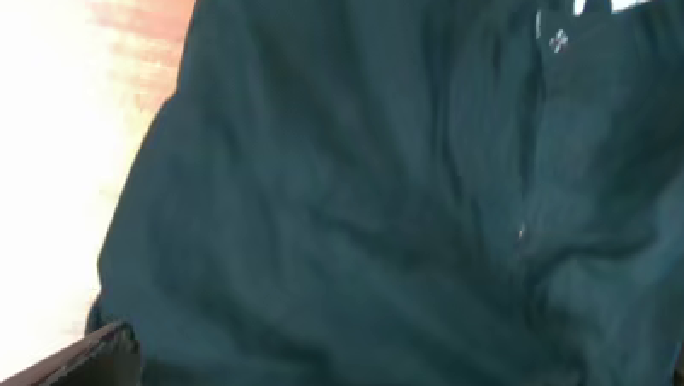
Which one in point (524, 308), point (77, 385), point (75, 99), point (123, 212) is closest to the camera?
point (77, 385)

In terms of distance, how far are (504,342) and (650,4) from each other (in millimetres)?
275

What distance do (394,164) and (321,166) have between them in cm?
4.7

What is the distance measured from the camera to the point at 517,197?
34.9cm

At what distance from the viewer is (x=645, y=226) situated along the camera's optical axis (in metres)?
0.350

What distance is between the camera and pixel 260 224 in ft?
0.957

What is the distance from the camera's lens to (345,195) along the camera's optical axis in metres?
0.304

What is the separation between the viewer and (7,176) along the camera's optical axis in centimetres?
29.8

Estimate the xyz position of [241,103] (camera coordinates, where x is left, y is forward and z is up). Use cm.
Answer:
(5.0, 28.9, 4.6)

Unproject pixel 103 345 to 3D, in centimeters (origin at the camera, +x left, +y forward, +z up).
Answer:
(3.6, 9.1, -2.3)

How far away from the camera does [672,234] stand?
1.164 feet

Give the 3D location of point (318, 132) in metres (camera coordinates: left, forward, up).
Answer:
(0.012, 0.301, 0.033)

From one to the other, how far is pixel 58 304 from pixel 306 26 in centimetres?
19.1

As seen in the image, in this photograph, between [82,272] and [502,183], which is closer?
[82,272]

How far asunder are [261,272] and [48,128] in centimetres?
13.2

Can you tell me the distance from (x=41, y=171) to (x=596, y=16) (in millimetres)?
364

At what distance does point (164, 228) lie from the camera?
0.281 metres

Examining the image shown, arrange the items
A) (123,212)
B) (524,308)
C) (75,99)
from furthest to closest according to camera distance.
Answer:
(524,308)
(75,99)
(123,212)

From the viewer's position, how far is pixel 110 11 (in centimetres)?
30.9

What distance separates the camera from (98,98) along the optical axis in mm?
308

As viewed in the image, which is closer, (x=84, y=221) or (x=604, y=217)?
(x=84, y=221)

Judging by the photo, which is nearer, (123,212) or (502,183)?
(123,212)

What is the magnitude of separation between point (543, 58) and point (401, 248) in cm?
16.4
